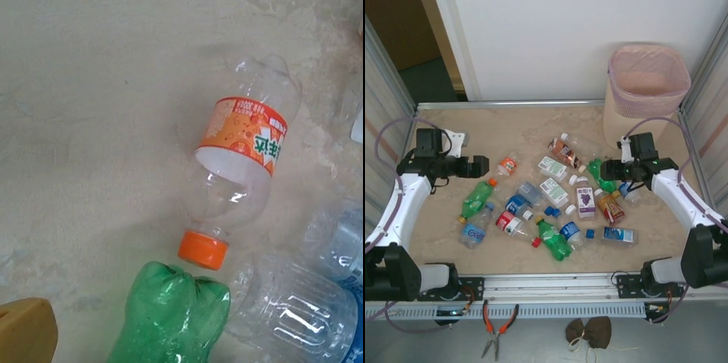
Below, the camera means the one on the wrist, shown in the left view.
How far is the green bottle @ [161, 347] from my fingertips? 5.0 inches
